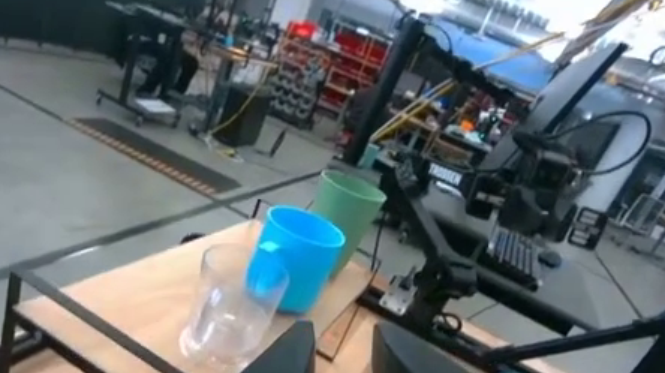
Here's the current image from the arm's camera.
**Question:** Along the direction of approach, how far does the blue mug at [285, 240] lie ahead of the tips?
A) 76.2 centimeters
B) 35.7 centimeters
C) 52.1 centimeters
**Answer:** B) 35.7 centimeters

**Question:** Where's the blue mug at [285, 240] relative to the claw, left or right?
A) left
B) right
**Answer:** A) left

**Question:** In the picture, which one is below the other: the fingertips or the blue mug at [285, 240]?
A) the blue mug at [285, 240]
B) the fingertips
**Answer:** B) the fingertips

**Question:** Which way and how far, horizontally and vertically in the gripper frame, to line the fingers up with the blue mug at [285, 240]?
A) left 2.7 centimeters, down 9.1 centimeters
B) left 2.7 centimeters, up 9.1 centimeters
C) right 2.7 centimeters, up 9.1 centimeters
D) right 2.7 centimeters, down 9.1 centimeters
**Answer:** A) left 2.7 centimeters, down 9.1 centimeters

